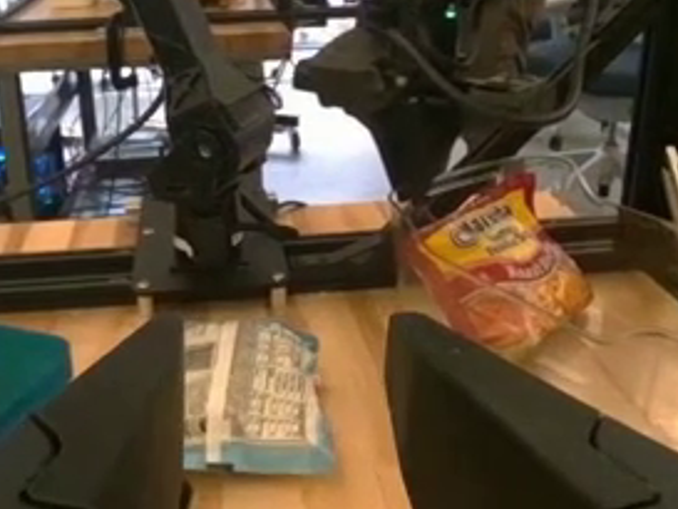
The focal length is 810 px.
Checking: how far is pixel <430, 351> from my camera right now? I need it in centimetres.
9.5 cm
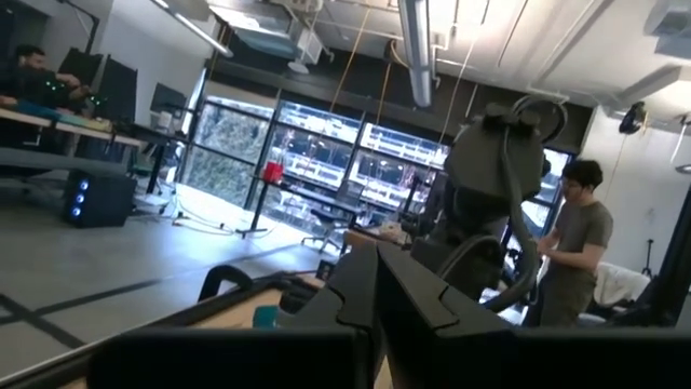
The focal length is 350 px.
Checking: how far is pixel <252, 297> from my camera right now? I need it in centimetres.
70.6 cm
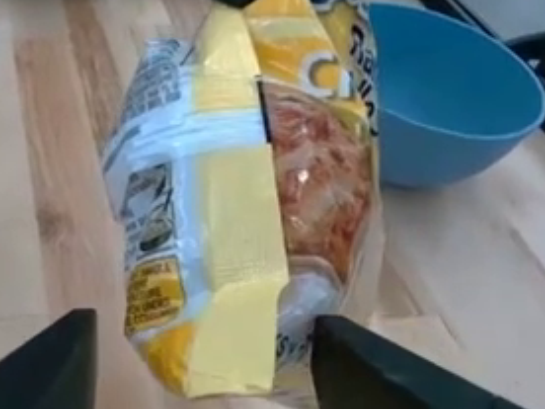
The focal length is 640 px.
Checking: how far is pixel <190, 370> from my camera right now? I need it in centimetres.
10.4 cm
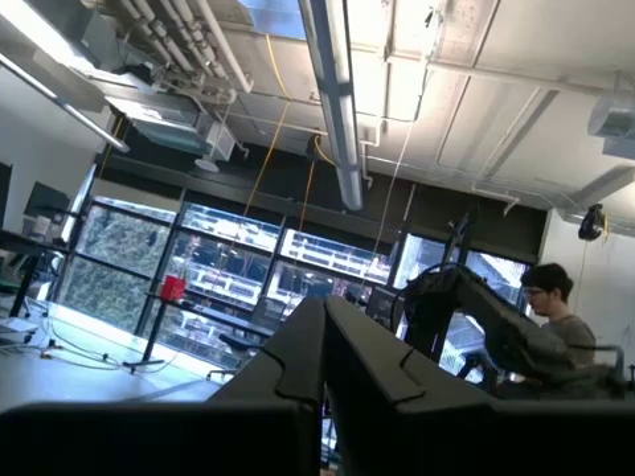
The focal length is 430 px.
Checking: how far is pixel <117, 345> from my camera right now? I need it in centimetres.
469.6 cm
